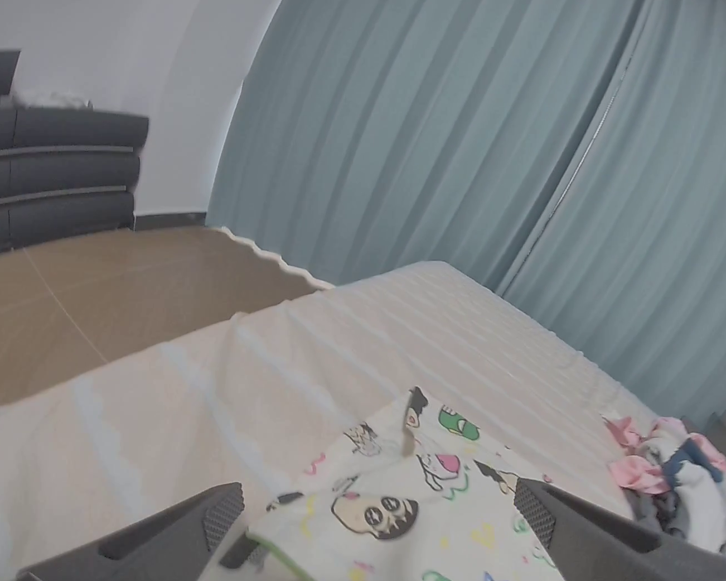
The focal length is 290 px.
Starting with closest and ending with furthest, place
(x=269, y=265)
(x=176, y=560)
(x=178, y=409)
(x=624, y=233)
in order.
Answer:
(x=176, y=560), (x=178, y=409), (x=624, y=233), (x=269, y=265)

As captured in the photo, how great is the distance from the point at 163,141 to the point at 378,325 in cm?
148.6

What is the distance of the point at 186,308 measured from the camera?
933mm

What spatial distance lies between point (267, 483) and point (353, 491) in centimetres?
5.2

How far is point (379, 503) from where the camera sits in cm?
13.2

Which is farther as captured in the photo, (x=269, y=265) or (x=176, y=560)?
(x=269, y=265)

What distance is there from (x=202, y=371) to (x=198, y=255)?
134.0 cm

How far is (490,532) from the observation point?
0.144 m

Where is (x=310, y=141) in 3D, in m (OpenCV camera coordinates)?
(-0.255, -0.726, 1.352)

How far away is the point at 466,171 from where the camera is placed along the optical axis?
1138 mm

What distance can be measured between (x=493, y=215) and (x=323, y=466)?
1193 mm

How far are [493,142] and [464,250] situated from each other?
467 mm

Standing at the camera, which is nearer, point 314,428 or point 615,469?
point 314,428

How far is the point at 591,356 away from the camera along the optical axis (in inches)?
41.82

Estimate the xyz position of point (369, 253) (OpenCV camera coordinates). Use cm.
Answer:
(2.9, -17.8, 138.7)

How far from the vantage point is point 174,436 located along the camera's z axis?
142 mm

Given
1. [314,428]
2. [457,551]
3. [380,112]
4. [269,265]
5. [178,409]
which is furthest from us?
[269,265]

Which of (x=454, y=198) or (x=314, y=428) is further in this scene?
(x=454, y=198)

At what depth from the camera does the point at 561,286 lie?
1.071 metres

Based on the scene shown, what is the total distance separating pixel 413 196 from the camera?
1.252m

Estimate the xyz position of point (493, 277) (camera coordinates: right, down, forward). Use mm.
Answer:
(551, -69, 1173)

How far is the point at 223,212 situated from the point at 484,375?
66.77 inches

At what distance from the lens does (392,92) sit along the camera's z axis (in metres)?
1.173
